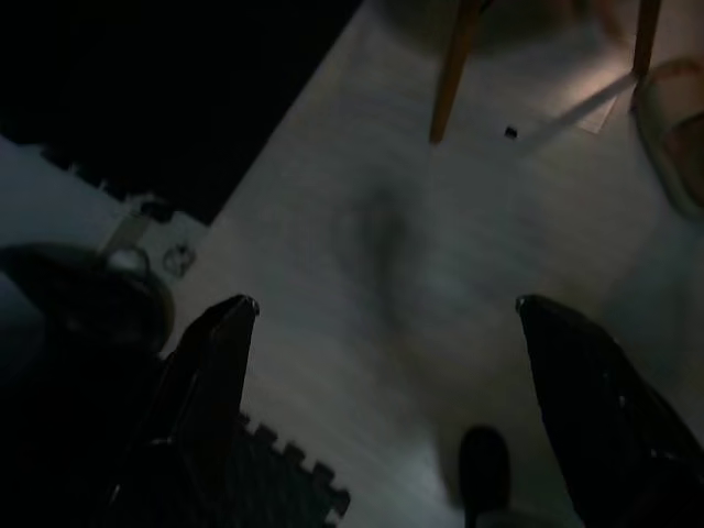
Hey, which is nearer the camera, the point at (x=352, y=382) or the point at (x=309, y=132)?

point at (x=352, y=382)

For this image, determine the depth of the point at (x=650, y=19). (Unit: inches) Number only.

25.6

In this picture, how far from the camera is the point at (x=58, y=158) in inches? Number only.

24.6

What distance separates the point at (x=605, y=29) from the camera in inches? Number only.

31.0

